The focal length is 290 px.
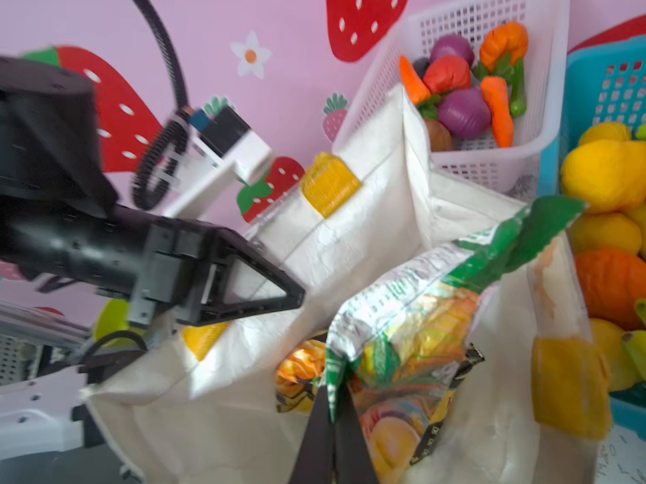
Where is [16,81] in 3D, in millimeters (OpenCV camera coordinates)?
(-133, -66, 130)

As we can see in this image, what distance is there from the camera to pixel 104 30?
380mm

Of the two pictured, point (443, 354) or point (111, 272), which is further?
point (111, 272)

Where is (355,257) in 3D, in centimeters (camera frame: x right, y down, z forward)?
(2.8, 1.2, 24.1)

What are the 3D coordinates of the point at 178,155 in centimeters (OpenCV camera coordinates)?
(-10.1, -5.7, 20.6)

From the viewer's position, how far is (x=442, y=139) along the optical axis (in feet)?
1.272

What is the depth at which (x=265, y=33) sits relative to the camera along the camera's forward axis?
0.454 metres

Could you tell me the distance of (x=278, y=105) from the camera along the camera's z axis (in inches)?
20.61

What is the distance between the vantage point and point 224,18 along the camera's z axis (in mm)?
422

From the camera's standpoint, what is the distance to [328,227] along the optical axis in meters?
0.228

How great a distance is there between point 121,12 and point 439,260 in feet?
1.638

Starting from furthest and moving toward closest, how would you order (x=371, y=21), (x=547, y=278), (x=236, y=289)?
(x=371, y=21) > (x=236, y=289) > (x=547, y=278)

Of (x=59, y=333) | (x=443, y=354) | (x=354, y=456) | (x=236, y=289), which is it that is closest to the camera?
(x=354, y=456)

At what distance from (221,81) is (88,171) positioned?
37.8 centimetres

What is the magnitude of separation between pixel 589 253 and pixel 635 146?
0.298 feet

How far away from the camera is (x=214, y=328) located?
0.218 meters

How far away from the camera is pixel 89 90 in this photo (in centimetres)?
14.8

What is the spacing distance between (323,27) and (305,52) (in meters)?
0.047

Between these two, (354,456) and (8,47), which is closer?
(354,456)

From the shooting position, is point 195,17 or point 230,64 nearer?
point 195,17

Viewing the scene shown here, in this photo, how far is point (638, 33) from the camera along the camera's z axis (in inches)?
14.34

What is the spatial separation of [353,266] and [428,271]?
0.158m

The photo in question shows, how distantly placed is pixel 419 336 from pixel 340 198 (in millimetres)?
148
